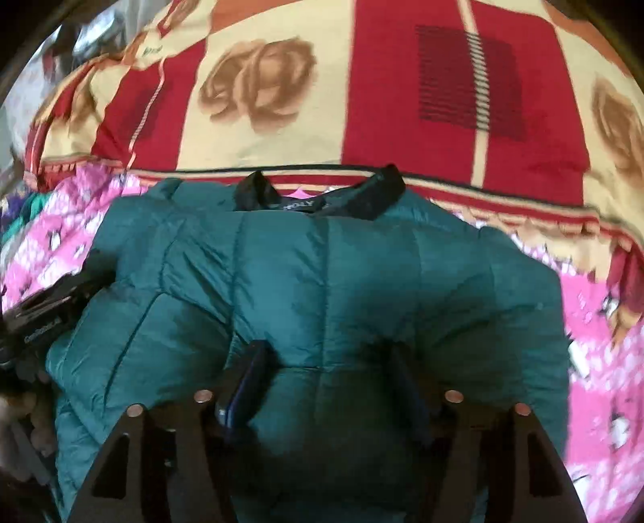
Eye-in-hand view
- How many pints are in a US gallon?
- 8 pints
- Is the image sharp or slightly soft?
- Slightly soft
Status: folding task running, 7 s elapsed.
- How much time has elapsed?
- 7 s
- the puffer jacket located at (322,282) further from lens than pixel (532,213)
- No.
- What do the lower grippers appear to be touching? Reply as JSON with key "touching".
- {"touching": "green quilted garment"}
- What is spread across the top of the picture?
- A red and cream rose-patterned fabric
